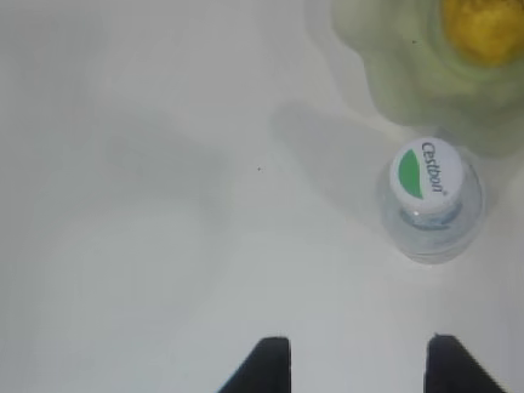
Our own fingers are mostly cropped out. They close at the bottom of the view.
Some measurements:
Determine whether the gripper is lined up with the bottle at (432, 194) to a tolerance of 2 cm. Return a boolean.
False
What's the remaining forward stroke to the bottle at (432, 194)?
13.6 cm
